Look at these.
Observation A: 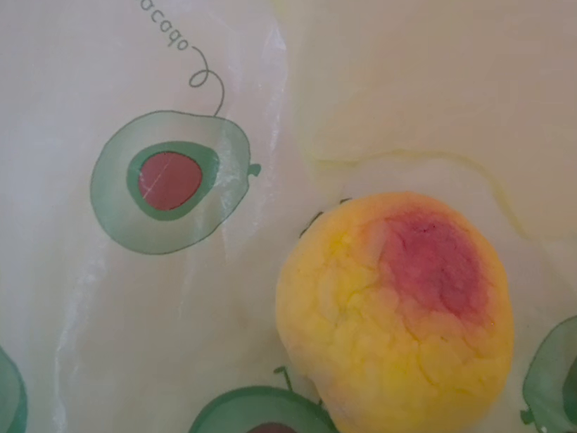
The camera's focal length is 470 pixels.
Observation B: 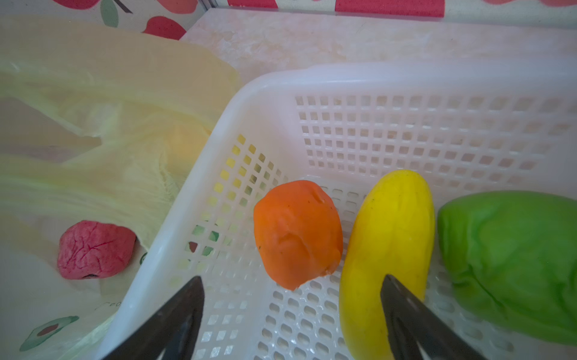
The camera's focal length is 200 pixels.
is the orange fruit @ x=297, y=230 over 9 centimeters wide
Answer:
No.
